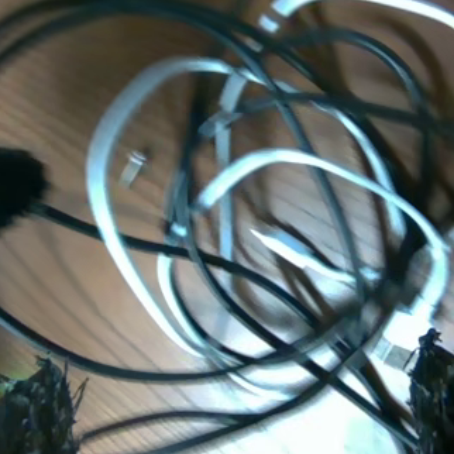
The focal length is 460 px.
Looking at the gripper, is the small screw at <138, 160> off to its left or its right? Answer: left
How far is it, along the gripper's heading, from the fingertips to the small screw at <138, 160>? Answer in inches. No need to be exact. Answer: 6
